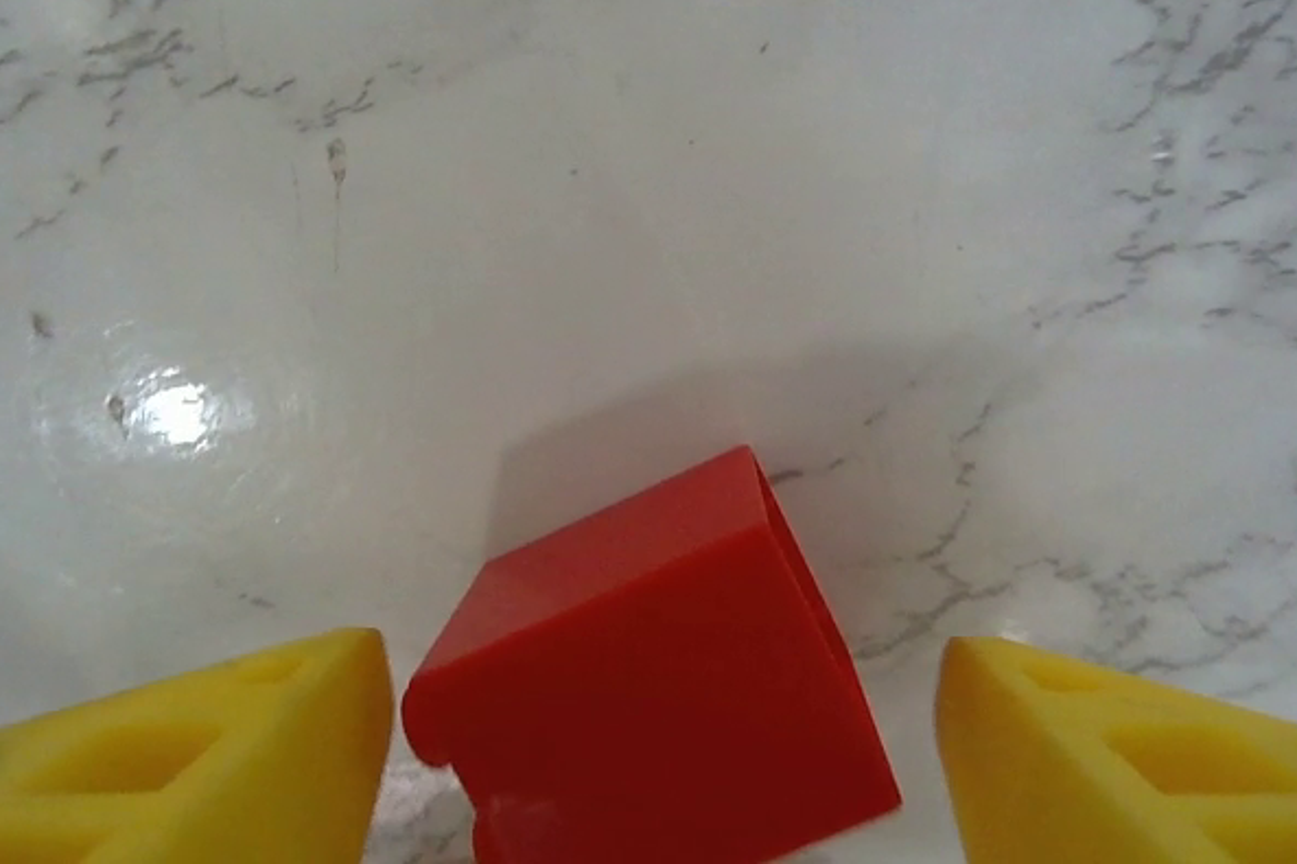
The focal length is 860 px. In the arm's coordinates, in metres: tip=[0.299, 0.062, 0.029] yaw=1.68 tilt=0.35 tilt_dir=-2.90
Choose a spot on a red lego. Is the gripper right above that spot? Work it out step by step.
Red lego: at (639, 694)
Where the gripper would land: (665, 678)
Error right in the image ≈ -0.002 m
Error up in the image ≈ 0.004 m
Image right, in the arm's axes = (cos(yaw), sin(yaw)) = (cos(1.68), sin(1.68)) = (-0.109, 0.994)
Image up, in the arm's axes = (-sin(yaw), cos(yaw)) = (-0.994, -0.109)
Move = error right · image right + error up · image up = -0.002 · (-0.109, 0.994) + 0.004 · (-0.994, -0.109) = (-0.004, -0.002) m
Target = tip + move = (0.299, 0.062) + (-0.004, -0.002) = (0.295, 0.060) m
Length of the move = √((-0.004)² + (-0.002)²) = 0.004 m
Lined up (within 0.02 m)? 0.004 < 0.02, so yes
